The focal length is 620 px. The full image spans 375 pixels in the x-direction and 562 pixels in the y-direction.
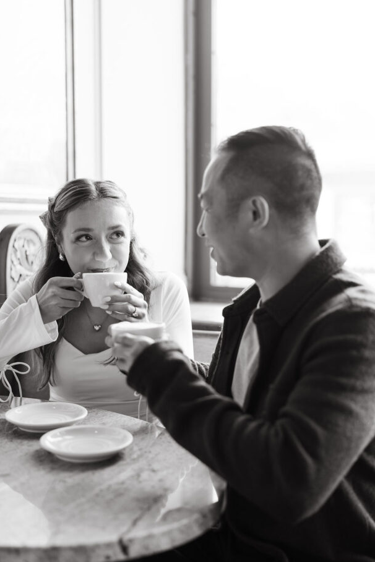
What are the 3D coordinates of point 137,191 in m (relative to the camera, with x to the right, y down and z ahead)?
(-0.27, -0.48, 3.35)

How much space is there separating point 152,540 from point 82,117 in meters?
2.38

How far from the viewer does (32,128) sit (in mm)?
2695

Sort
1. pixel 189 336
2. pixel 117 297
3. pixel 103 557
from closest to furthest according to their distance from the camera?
pixel 103 557, pixel 117 297, pixel 189 336

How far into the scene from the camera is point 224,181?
1.21 metres

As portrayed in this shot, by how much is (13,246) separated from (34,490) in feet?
4.72

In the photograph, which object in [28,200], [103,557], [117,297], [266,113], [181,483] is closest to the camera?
[103,557]

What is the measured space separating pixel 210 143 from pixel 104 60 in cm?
90

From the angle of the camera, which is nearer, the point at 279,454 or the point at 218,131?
the point at 279,454

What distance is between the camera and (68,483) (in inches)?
45.1

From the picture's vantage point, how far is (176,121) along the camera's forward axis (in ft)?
12.0

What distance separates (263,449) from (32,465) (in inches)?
20.2

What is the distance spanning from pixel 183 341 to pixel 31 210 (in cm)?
107

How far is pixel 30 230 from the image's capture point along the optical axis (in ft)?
8.21

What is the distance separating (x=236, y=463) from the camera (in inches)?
39.4

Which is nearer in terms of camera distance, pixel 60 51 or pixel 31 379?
pixel 31 379

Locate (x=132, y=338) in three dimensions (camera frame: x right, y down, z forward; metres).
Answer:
(-0.11, 0.11, 1.17)

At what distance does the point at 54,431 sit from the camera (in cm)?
134

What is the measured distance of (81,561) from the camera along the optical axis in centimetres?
93

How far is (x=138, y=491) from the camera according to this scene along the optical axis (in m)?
1.12

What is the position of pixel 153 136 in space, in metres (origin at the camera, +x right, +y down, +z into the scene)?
(-0.19, -0.81, 3.48)

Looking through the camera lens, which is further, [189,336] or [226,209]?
[189,336]

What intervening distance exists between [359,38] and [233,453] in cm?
286
